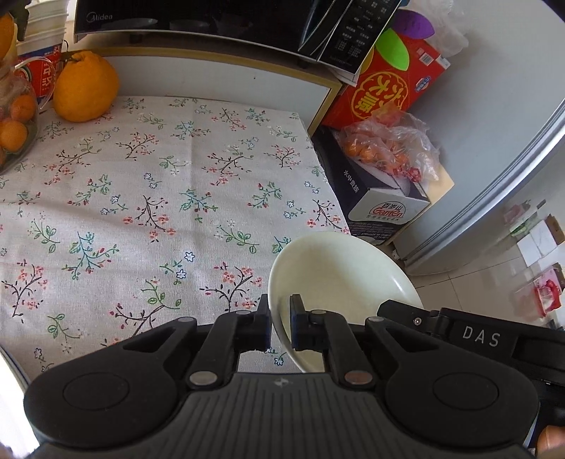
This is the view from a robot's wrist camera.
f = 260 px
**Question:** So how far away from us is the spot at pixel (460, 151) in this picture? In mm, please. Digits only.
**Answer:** 552

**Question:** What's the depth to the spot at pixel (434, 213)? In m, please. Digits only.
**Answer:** 0.654

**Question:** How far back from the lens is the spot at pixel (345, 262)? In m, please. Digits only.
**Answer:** 0.185

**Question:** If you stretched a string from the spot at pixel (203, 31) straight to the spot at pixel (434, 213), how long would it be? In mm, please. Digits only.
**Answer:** 701

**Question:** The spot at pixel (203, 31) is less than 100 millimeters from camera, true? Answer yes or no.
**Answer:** no

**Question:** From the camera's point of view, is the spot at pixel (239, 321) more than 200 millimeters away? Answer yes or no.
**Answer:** no

